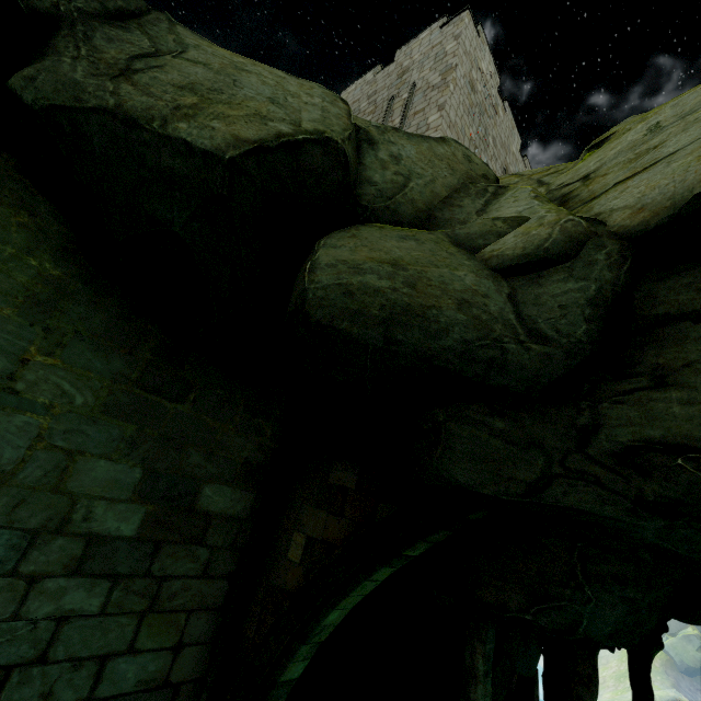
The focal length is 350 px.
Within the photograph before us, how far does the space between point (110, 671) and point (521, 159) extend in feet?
71.6

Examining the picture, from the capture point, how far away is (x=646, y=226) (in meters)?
3.47

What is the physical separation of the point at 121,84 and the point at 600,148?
5.92 metres

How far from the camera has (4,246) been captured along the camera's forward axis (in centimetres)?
386

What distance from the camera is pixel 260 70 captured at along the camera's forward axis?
13.3 ft

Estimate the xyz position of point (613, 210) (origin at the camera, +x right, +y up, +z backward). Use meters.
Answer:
(2.85, 1.51, -3.80)

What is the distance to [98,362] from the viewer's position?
4.44 m

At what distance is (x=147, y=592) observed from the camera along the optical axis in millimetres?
4680

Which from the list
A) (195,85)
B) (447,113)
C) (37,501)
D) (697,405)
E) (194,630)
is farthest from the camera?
(447,113)

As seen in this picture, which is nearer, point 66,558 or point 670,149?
point 670,149

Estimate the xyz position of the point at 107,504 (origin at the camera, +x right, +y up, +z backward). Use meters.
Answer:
(-3.06, -1.94, -4.41)

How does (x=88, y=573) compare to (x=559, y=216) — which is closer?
(x=559, y=216)

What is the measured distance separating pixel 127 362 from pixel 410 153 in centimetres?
478

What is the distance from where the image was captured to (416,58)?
13664mm

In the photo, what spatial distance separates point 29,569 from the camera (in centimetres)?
384

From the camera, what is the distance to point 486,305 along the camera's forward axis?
3.72 meters

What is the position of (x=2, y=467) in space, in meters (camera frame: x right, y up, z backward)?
(-3.71, -1.24, -3.74)

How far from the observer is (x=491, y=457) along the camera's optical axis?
12.4 feet

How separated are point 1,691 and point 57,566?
1.15m

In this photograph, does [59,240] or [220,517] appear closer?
[59,240]

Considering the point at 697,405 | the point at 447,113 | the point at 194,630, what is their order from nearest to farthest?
the point at 697,405 → the point at 194,630 → the point at 447,113

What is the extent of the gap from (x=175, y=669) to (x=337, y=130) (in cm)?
736

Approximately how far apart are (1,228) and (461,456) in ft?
18.5
